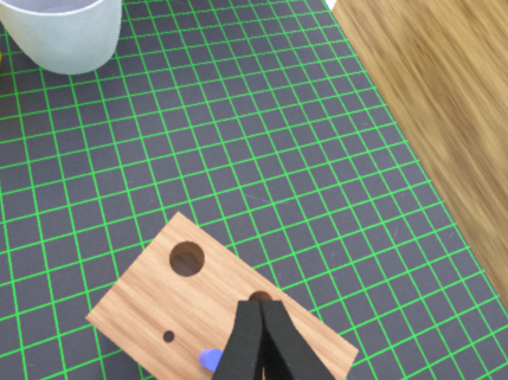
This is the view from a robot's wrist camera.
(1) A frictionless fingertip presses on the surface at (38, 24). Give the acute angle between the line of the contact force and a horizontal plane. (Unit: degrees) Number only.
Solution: 1
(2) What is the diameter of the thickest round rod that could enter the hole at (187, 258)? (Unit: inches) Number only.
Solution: 0.8
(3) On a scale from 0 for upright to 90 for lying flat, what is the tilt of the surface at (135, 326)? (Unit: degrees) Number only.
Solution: 90
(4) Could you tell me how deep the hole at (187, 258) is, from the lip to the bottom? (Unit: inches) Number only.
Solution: 1.2
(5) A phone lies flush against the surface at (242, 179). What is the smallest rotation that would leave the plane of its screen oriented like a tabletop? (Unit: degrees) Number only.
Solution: 0
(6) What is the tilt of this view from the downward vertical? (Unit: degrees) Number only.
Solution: 26
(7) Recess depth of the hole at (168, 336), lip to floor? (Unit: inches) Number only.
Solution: 0.4
